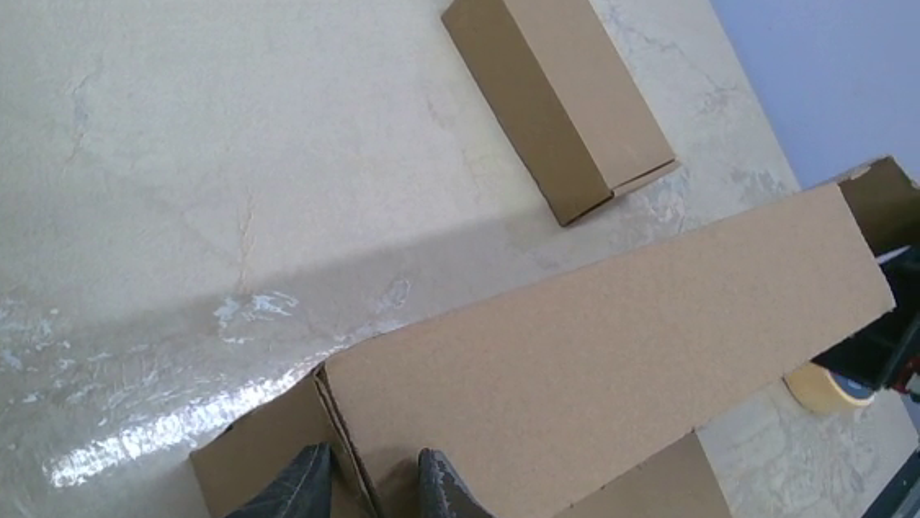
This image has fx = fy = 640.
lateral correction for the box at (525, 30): right
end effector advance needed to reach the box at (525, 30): 14.3 inches
